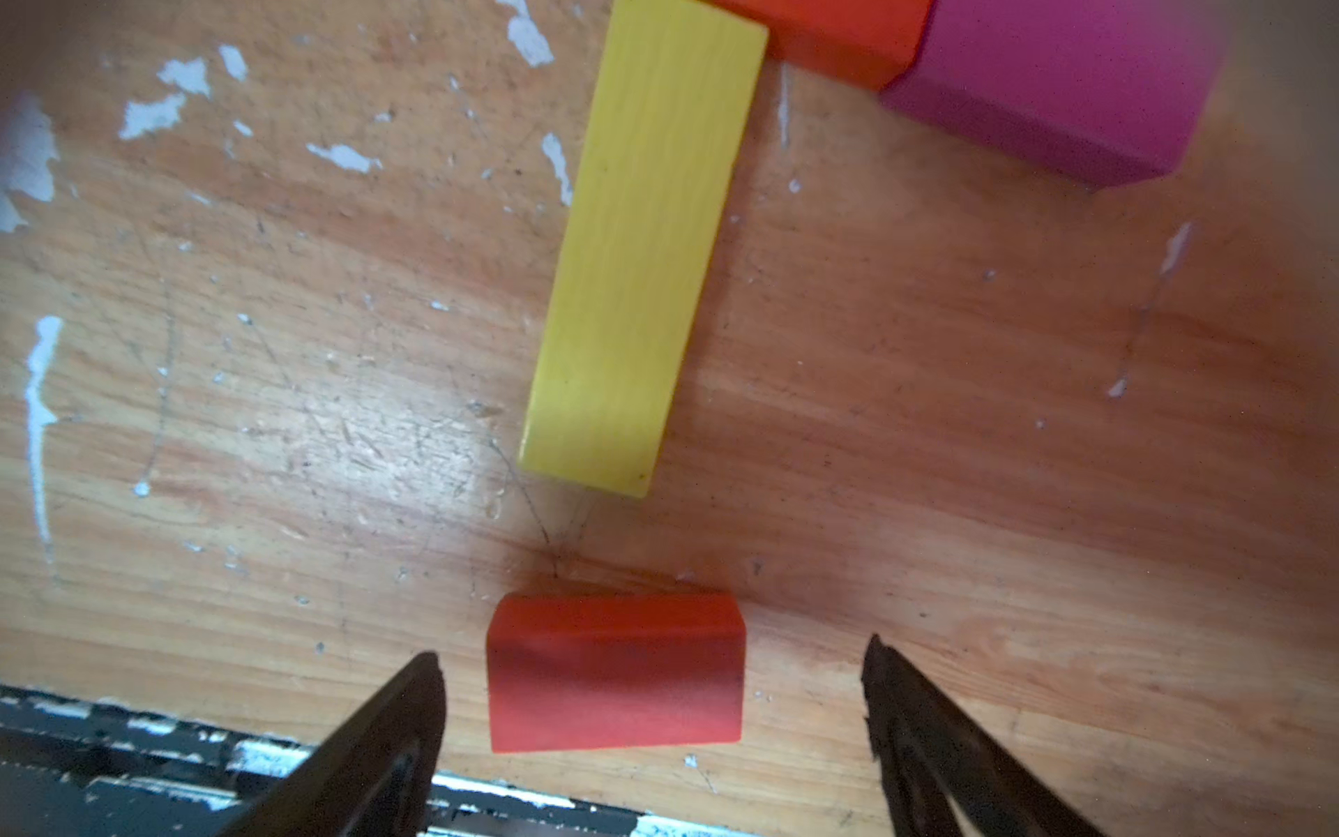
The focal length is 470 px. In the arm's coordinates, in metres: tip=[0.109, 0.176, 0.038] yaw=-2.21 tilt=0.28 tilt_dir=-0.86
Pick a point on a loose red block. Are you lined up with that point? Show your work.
Loose red block: at (616, 673)
Spot straight below the gripper: (655, 631)
Error right in the image: about -0.009 m
Error up in the image: about -0.010 m
Image right, in the arm's axes = (cos(yaw), sin(yaw)) = (cos(-2.21), sin(-2.21)) = (-0.597, -0.803)
Image up, in the arm's axes = (-sin(yaw), cos(yaw)) = (0.803, -0.597)
Move = error right * image right + error up * image up = -0.009 * (-0.597, -0.803) + (-0.010) * (0.803, -0.597) = (-0.003, 0.013) m
Target = tip + move = (0.109, 0.176) + (-0.003, 0.013) = (0.106, 0.189) m
Distance to move = sqrt((-0.003)^2 + 0.013^2) = 0.013 m
Lined up (within 0.02 m)? 0.013 < 0.02, so yes
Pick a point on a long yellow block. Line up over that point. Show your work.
Long yellow block: at (637, 254)
Spot straight below the gripper: (655, 631)
Error right in the image: about -0.004 m
Error up in the image: about 0.078 m
Image right, in the arm's axes = (cos(yaw), sin(yaw)) = (cos(-2.21), sin(-2.21)) = (-0.597, -0.803)
Image up, in the arm's axes = (-sin(yaw), cos(yaw)) = (0.803, -0.597)
Move = error right * image right + error up * image up = -0.004 * (-0.597, -0.803) + 0.078 * (0.803, -0.597) = (0.065, -0.043) m
Target = tip + move = (0.109, 0.176) + (0.065, -0.043) = (0.174, 0.133) m
Distance to move = sqrt(0.065^2 + (-0.043)^2) = 0.078 m
Already lined up (within 0.02 m)? 0.078 >= 0.02, so no
